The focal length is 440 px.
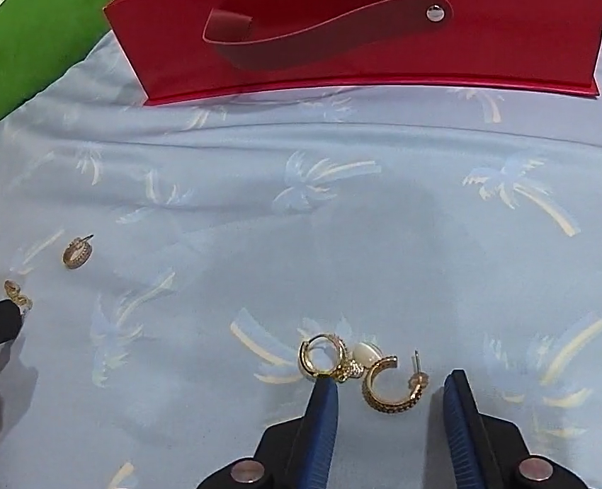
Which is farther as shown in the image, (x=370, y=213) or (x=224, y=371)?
(x=370, y=213)

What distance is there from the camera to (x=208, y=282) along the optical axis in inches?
6.80

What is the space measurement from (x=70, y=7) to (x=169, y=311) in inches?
21.18

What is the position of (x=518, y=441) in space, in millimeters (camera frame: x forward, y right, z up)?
(76, 44, -41)

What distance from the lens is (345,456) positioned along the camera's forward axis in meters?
0.11

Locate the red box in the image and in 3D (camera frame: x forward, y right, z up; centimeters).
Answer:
(369, 10), at (20.9, 3.1, 12.5)

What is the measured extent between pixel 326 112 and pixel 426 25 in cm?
7.5

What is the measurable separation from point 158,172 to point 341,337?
156mm

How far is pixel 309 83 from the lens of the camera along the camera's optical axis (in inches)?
10.67

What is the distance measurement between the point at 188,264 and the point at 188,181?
0.200ft

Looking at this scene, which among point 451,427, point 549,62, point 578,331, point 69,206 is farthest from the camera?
point 69,206

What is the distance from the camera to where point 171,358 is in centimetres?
15.2

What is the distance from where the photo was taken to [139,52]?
0.29m

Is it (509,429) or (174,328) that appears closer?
(509,429)

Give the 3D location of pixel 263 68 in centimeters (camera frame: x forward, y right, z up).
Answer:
(24.6, -2.5, 10.4)

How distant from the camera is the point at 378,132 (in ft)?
0.71

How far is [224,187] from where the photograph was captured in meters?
0.21

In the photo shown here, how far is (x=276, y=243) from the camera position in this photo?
0.18 meters
